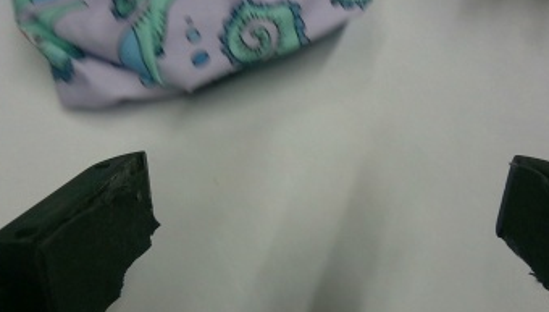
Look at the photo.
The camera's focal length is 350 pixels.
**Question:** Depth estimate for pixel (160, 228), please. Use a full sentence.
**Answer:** The camera's distance to pixel (160, 228) comes out to 6.3 in.

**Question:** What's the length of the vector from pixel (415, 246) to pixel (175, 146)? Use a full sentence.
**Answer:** The distance separating pixel (415, 246) and pixel (175, 146) is roughly 4.9 in.

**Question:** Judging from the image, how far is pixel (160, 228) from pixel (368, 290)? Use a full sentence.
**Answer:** The direct distance between pixel (160, 228) and pixel (368, 290) works out to 3.8 in.

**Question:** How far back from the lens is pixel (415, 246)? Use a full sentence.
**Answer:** Pixel (415, 246) is at a depth of 6.2 in.

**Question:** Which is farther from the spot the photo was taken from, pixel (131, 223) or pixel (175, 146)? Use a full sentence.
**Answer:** Of pixel (131, 223) and pixel (175, 146), the one farther from the camera is pixel (175, 146).

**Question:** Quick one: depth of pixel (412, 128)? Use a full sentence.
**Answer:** Pixel (412, 128) appears at a camera distance of 7.3 in.

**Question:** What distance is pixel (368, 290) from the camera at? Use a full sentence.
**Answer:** From the look of it, pixel (368, 290) is 5.9 in from the camera.

